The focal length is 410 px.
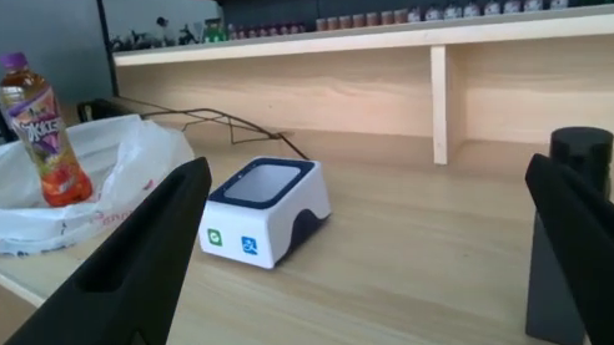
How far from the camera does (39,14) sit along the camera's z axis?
95.2 cm

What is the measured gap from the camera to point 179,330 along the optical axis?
35.1cm

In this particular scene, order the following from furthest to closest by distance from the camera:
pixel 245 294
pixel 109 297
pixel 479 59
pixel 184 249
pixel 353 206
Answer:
pixel 479 59
pixel 353 206
pixel 245 294
pixel 184 249
pixel 109 297

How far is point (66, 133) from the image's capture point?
0.66 meters

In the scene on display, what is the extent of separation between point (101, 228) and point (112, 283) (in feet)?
1.68

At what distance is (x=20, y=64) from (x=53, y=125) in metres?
0.09

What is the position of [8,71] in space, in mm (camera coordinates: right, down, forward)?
(-416, -141, 611)

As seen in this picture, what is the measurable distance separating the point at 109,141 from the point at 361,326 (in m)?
0.61

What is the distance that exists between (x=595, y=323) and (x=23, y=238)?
0.60m

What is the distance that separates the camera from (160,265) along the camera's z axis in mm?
88

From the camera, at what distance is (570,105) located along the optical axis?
515 mm

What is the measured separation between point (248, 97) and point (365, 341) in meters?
0.67

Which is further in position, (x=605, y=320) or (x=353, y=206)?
(x=353, y=206)

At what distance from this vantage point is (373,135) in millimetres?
717

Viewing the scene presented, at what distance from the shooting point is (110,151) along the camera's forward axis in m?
0.76

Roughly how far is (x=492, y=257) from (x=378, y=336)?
5.21 inches

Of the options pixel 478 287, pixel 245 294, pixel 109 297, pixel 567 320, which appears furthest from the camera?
pixel 245 294

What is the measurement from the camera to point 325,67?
743 millimetres

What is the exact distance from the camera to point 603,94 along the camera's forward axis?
0.49m

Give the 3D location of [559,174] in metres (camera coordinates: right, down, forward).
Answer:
(0.068, 0.001, 0.105)

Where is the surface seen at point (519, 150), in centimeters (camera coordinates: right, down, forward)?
(29.5, -3.1, 54.4)

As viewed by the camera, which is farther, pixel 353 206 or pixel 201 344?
pixel 353 206

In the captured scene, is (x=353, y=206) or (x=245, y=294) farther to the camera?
(x=353, y=206)
